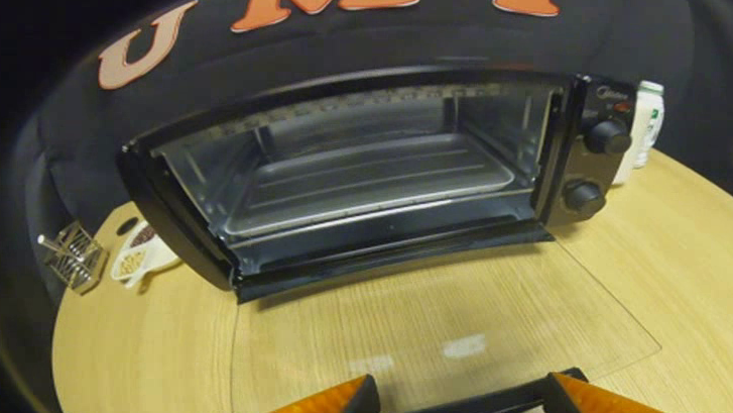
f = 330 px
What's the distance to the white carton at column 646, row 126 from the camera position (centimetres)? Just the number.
30.2
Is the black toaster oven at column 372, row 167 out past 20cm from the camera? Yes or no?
yes
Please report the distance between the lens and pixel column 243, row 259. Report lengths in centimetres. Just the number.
26.8
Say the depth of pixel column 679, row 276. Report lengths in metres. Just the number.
0.210
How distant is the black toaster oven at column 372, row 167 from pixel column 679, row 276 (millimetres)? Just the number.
341
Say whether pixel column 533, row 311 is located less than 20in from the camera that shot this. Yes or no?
yes
